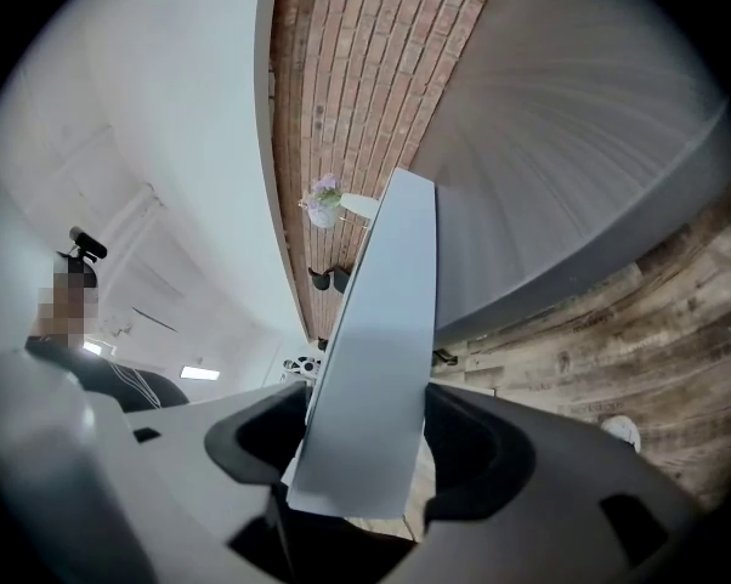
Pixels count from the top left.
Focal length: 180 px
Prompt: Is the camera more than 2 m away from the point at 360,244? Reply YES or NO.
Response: NO

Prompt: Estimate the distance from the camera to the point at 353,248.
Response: 1.28 m

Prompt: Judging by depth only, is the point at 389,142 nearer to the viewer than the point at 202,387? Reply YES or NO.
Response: YES

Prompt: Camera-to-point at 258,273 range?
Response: 1.75 m

